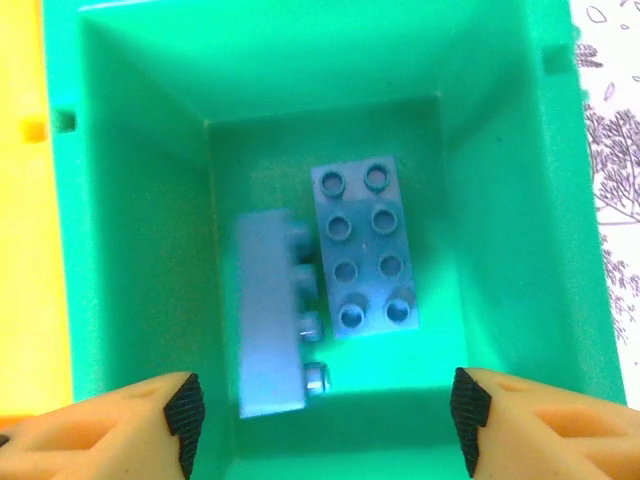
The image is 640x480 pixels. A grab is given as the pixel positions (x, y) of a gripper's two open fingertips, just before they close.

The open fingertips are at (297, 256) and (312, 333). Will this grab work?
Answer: No

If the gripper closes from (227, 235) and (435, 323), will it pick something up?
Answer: No

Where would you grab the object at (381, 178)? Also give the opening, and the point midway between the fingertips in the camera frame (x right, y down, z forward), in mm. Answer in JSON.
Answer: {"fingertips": [[312, 153], [343, 390]], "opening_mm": 90, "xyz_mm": [2, 12, 147]}

